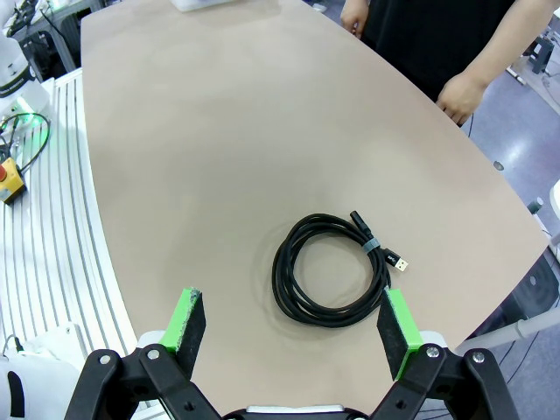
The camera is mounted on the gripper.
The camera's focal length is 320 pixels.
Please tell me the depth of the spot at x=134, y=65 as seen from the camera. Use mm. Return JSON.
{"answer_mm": 561}
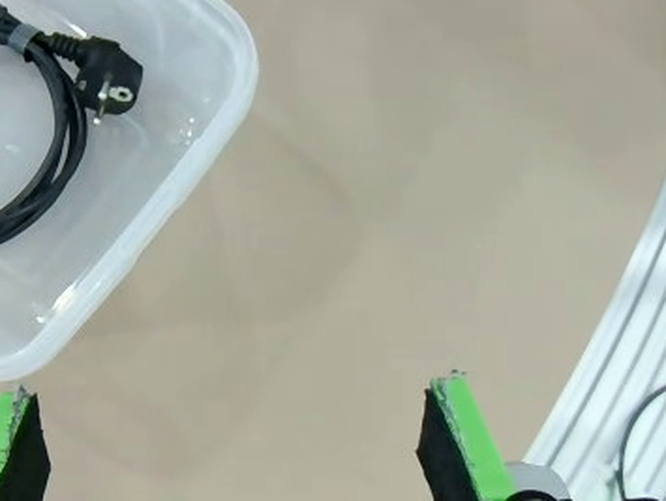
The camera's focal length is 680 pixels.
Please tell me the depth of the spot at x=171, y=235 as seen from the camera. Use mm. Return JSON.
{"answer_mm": 391}
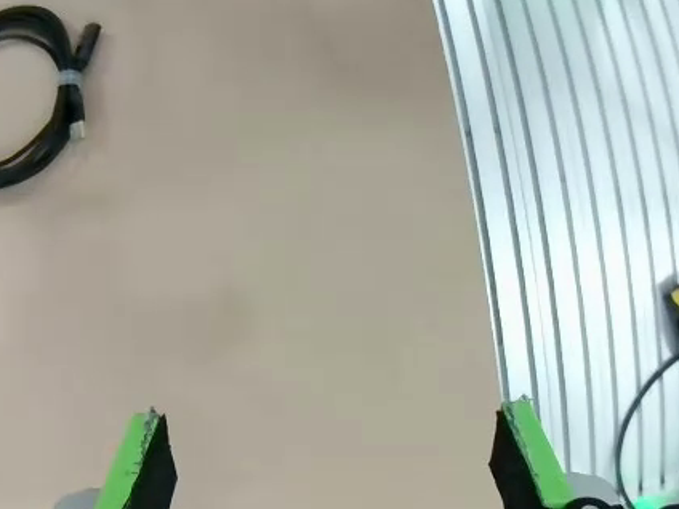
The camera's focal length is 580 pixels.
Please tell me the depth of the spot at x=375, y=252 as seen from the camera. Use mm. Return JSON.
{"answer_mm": 400}
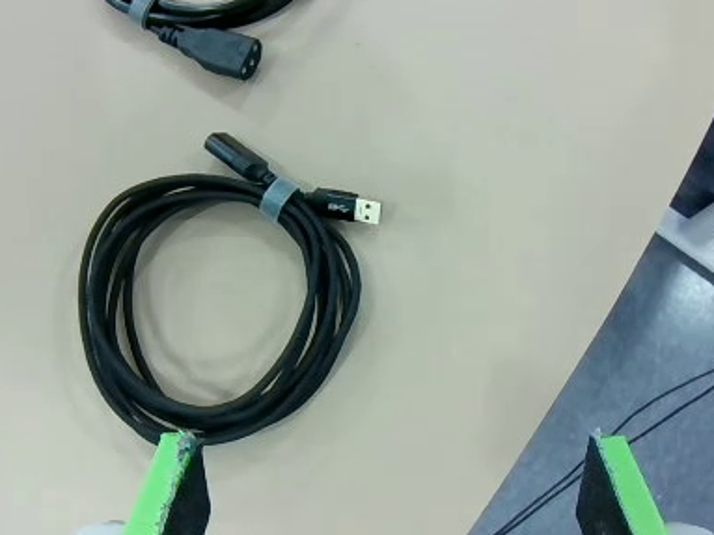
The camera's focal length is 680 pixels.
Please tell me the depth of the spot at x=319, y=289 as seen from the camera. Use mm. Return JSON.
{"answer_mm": 311}
